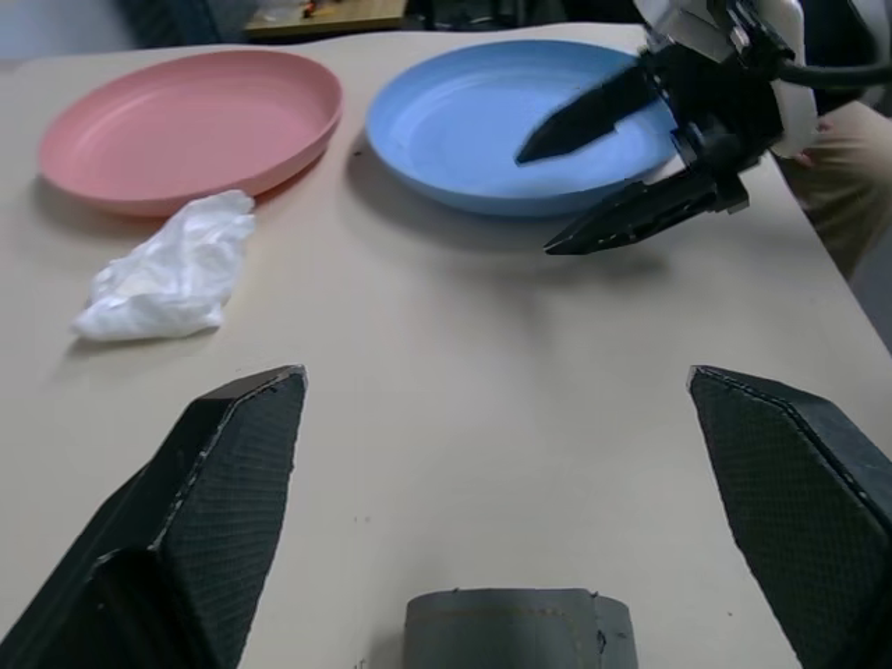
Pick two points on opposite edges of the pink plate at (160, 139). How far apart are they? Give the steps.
Real size: about 18.4 cm
Endpoints: (40, 168), (341, 97)
Apparent size = sqrt((341 - 40)^2 + (168 - 97)^2) = 309 px
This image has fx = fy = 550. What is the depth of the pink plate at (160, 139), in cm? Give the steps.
Depth = focal length * real size / apparent size = 550 * 18.4 / 309 = 32.8 cm
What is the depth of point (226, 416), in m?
0.07
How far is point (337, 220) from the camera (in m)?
0.31
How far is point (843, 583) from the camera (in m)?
0.06
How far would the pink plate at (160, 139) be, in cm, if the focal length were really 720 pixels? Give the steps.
Depth = focal length * real size / apparent size = 720 * 18.4 / 309 = 42.9 cm
